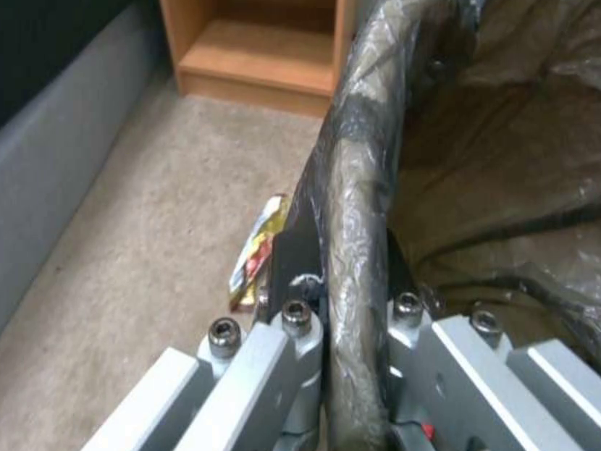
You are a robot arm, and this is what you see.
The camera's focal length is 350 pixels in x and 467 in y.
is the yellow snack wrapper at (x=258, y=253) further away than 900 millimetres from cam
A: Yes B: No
B
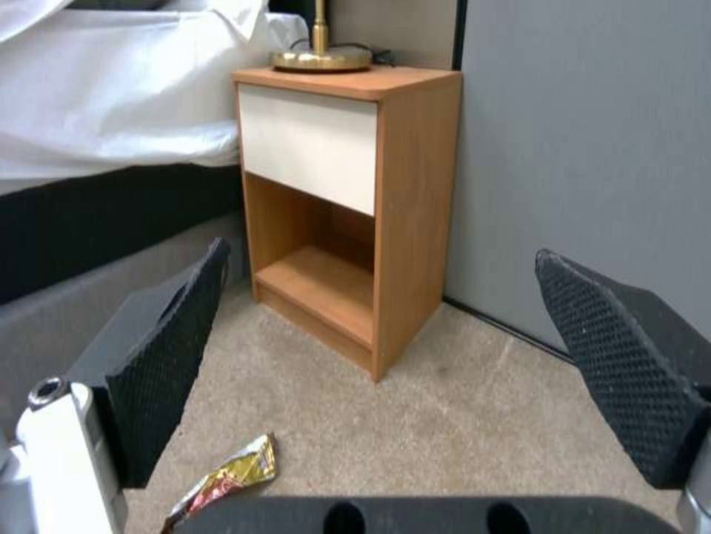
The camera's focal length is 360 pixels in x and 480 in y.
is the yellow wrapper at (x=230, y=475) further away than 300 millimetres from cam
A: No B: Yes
B
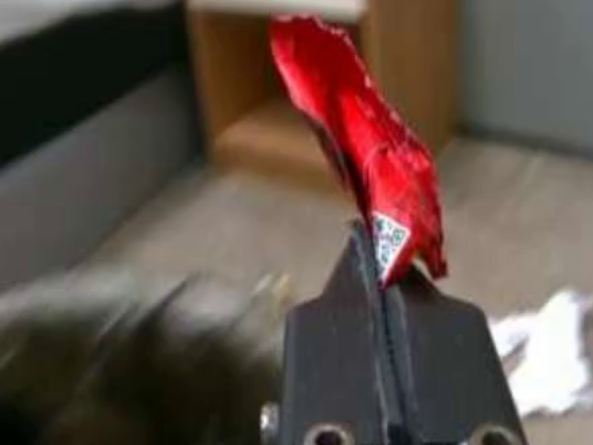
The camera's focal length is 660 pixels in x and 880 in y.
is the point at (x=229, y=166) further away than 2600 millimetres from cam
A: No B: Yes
A
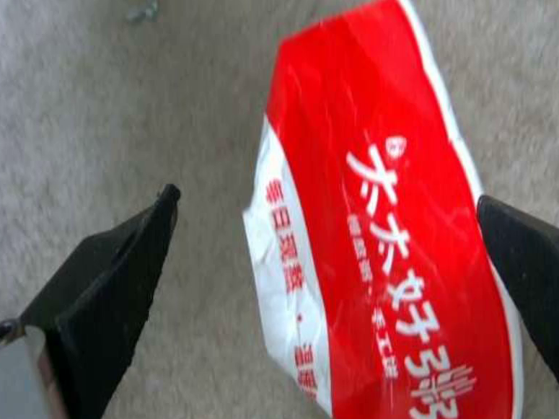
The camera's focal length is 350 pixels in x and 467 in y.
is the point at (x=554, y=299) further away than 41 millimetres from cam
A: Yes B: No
A
